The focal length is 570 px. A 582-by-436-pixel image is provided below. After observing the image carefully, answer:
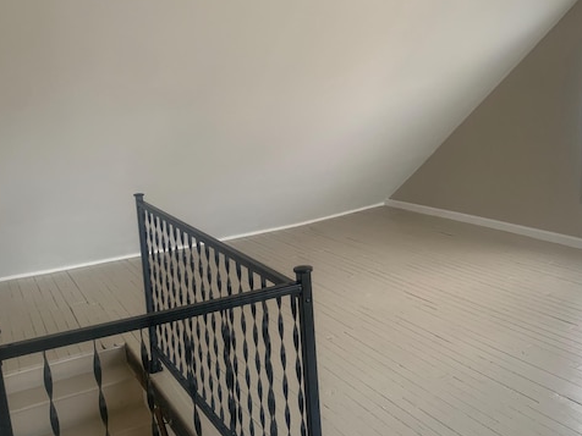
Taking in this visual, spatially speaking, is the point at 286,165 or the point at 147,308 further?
the point at 286,165

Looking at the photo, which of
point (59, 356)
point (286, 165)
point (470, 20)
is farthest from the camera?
point (286, 165)

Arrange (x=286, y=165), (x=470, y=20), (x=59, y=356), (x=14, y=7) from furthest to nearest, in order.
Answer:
(x=286, y=165), (x=470, y=20), (x=59, y=356), (x=14, y=7)

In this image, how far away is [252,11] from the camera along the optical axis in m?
3.36

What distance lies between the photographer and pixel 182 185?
4.96m

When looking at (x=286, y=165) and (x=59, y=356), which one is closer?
(x=59, y=356)

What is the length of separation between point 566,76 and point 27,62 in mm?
4136

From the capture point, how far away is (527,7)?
445 cm

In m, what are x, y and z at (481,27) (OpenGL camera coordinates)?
(1.51, 1.52, -4.46)

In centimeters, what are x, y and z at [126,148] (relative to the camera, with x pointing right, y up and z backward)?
(-119, 50, -420)

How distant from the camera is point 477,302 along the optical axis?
13.0 feet

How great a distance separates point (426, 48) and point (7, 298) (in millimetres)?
3851

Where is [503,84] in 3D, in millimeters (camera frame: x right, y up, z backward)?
(2055, 1291, -5406)

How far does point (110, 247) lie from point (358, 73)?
277cm

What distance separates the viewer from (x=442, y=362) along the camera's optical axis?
316cm

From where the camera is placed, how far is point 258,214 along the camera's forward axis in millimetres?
5960

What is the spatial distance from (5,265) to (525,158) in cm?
477

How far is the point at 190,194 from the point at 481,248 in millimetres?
2715

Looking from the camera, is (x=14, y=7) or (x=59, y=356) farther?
(x=59, y=356)

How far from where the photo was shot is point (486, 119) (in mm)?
5647

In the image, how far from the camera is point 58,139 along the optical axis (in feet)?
12.6

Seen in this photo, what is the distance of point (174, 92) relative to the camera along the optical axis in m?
3.81

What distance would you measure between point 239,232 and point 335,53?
8.60 ft
